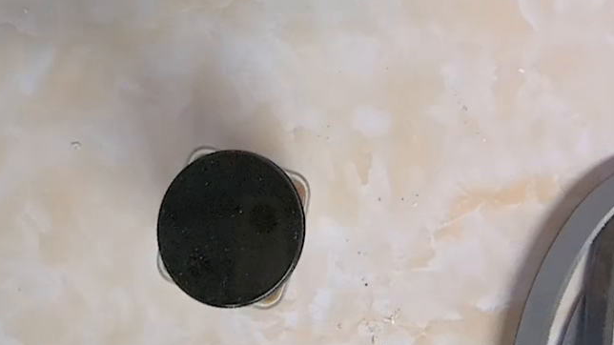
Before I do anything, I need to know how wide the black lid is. about 42 millimetres
